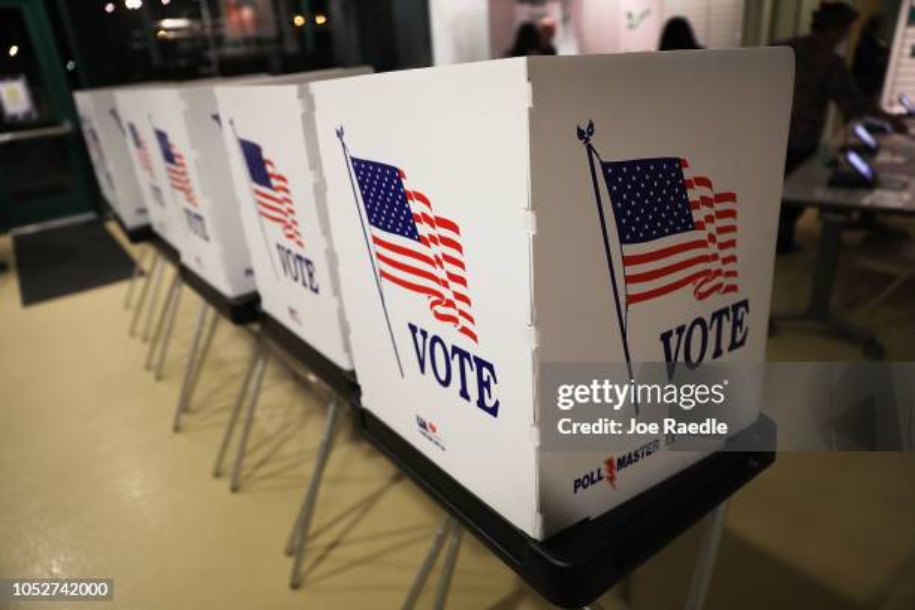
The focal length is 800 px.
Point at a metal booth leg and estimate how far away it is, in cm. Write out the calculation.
Position in the image: (310, 498)
Edge pixels: (289, 585), (335, 401)
Size in the image = √((335 - 289)² + (585 - 401)²) = 190 px
True size ≈ 40.9 cm
Depth = focal length × true size / size in the image = 800 × 40.9 / 190 = 172.2 cm
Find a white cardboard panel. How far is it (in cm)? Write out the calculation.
Position in the image: (567, 223)
Edge pixels: (589, 515), (684, 53)
Size in the image = √((684 - 589)² + (515 - 53)²) = 472 px
True size ≈ 52.2 cm
Depth = focal length × true size / size in the image = 800 × 52.2 / 472 = 88.5 cm
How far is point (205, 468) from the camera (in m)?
2.166
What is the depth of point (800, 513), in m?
1.773
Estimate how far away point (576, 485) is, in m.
0.942
